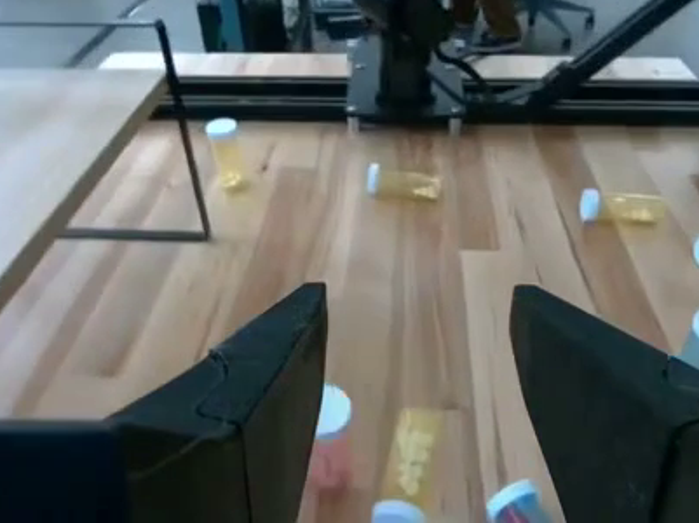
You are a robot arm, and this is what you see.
[request] If a loop walks image rows from top to bottom, which of the yellow bottle located at column 624, row 208 or the pink bottle located at column 330, row 461 does it hit first?
[reply] The yellow bottle.
[request] Looking from the camera, where would a wedge on the pink bottle located at column 330, row 461 stop it from drifting sideways into the yellow bottle located at column 624, row 208, left or right?
[reply] Right.
[request] Interpolating halfway from the yellow bottle located at column 624, row 208 toward the pink bottle located at column 330, row 461, is the new point to the left or right of where you started?
[reply] Left.
